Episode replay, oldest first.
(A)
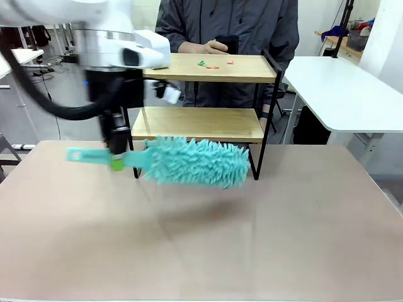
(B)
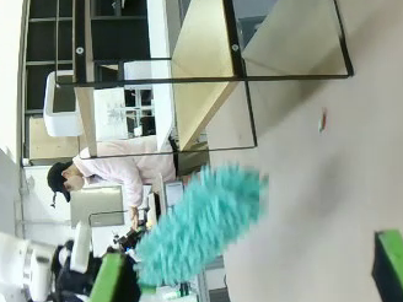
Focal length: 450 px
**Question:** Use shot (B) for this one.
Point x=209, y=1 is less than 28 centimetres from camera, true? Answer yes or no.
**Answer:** No.

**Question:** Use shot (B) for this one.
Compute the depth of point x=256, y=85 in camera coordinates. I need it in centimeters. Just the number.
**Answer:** 88.9

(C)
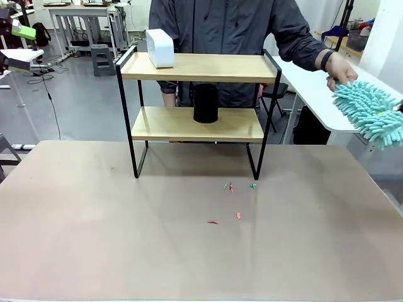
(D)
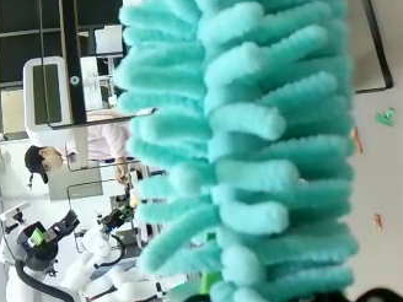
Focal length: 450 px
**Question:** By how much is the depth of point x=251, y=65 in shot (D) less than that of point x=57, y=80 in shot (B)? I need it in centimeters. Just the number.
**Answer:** 65.5

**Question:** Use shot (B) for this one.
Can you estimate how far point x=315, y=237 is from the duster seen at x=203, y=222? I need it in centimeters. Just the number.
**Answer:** 19.7

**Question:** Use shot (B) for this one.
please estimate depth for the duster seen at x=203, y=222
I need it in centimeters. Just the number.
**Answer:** 60.5

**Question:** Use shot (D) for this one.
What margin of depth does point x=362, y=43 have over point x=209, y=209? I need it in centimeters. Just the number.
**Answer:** 38.8

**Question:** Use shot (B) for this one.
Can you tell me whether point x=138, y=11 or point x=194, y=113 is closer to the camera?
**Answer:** point x=194, y=113

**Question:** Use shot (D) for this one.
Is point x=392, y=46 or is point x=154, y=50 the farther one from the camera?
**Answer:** point x=392, y=46

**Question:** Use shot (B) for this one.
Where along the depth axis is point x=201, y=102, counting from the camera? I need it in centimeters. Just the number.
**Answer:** 67.3

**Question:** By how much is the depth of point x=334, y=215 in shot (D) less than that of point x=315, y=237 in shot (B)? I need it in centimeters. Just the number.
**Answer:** 57.6

